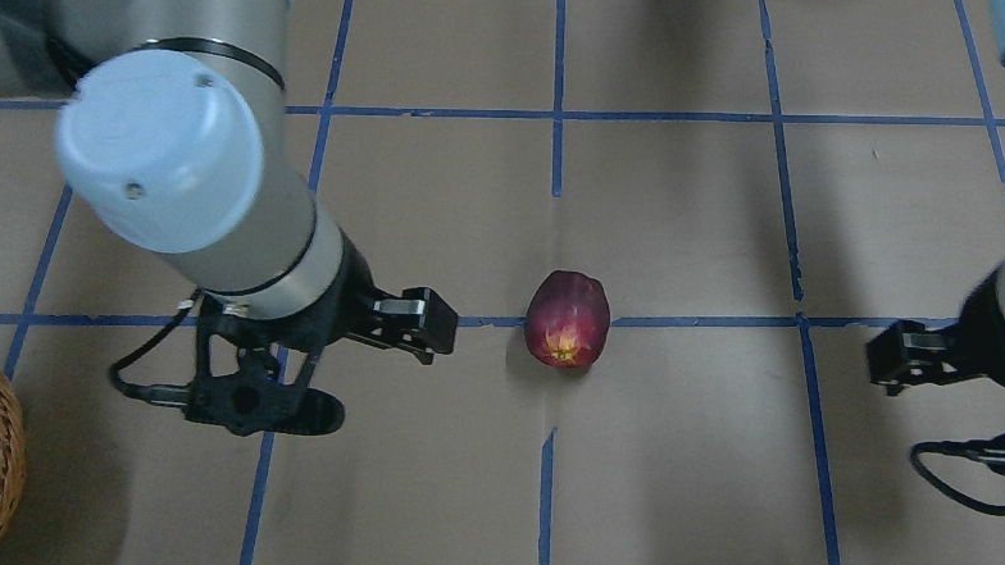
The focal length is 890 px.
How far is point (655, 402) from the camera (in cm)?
81.9
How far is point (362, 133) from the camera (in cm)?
94.6
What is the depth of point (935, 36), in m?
1.048
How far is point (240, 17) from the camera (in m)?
0.426
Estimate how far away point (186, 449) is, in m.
0.778
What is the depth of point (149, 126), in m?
0.366
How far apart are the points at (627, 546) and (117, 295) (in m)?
0.528
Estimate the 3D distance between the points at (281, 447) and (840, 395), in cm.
50.4
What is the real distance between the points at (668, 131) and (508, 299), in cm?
25.5
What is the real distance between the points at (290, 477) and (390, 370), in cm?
12.1
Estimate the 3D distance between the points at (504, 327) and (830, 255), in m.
0.332
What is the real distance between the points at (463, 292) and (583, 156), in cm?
19.4
